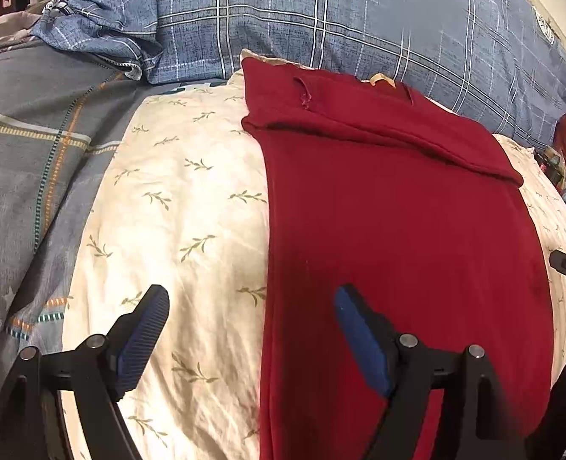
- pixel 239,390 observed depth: 116 millimeters
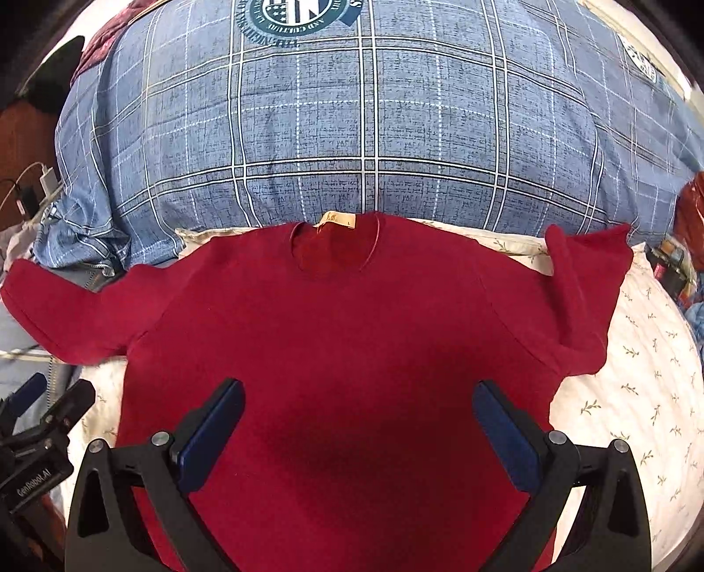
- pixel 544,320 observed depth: 198 millimeters
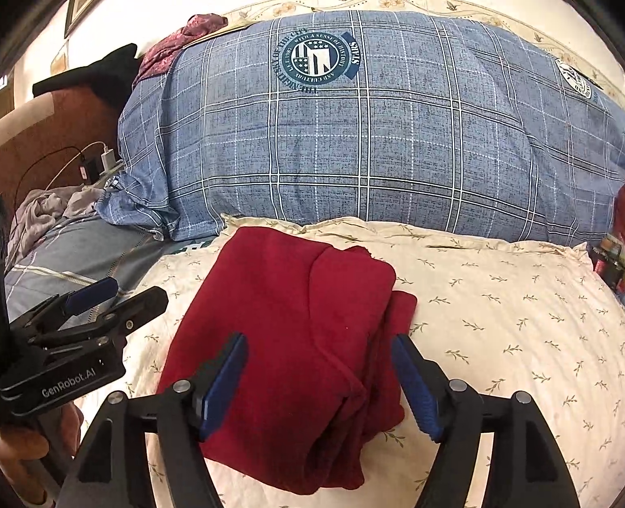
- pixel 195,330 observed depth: 190 millimeters
